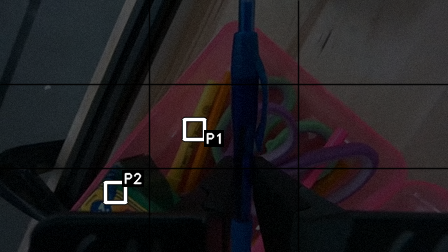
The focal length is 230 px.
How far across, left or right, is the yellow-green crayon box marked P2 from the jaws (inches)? 2.8 left
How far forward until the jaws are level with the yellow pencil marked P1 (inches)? 1.6
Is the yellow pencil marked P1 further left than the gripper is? yes
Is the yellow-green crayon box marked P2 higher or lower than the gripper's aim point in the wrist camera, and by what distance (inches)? 0.9 down
